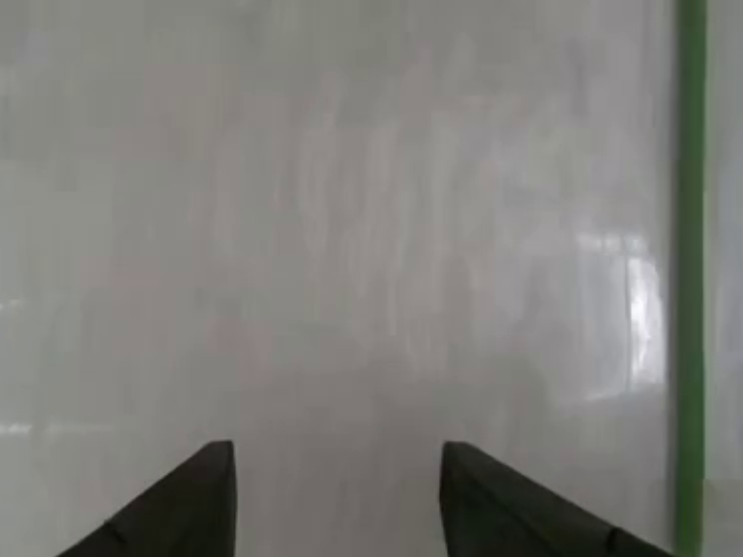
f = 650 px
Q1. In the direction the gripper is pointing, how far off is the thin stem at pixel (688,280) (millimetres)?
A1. 29

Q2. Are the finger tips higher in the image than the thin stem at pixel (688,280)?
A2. no

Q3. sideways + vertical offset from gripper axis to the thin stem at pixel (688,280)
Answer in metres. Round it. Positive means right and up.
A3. (0.07, 0.03)

